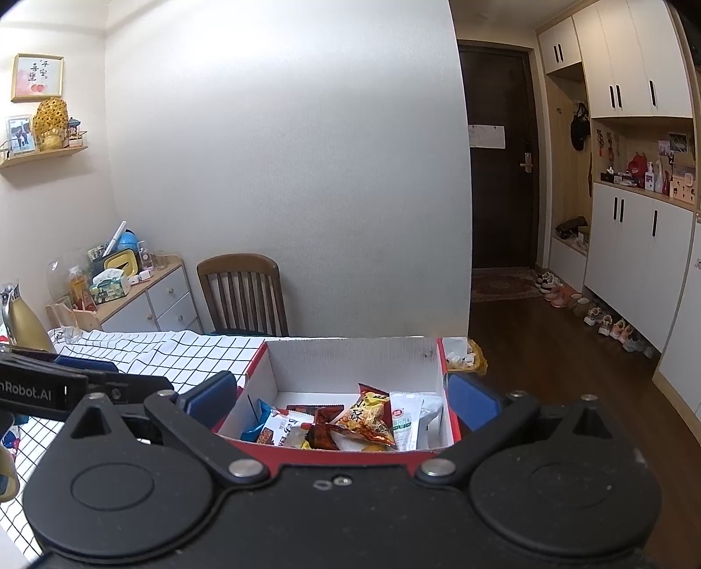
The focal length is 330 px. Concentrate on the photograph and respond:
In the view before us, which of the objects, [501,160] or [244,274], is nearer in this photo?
[244,274]

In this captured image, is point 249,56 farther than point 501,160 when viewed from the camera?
No

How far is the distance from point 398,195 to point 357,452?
1.083 m

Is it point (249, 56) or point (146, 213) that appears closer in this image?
point (249, 56)

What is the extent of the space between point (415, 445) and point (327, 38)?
133.7cm

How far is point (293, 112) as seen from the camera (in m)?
1.104

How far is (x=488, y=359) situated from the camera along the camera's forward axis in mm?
1749

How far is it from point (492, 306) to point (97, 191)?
2635 millimetres

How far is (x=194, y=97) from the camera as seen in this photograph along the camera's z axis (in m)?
1.089

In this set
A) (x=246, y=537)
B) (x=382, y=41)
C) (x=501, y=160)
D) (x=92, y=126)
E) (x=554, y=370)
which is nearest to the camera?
(x=246, y=537)

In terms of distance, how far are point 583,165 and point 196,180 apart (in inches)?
114.19

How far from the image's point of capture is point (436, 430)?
40.6cm

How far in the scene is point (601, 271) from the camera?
173.6 cm

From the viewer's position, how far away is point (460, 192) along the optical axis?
1172 mm

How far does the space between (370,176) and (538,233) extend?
225.6 centimetres

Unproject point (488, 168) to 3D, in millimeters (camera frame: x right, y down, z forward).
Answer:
(1263, -1147, 2504)

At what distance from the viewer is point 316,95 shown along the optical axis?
1.069 m

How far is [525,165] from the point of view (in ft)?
8.004

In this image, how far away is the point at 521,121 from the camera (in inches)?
89.83

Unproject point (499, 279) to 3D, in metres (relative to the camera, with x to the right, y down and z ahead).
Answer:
(1.376, -0.177, 2.661)

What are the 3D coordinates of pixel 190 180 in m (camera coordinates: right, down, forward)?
(-0.668, -0.516, 1.245)

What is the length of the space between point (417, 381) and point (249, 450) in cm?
28.9

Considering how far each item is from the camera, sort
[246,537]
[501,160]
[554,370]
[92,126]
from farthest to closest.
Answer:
[501,160] → [554,370] → [92,126] → [246,537]
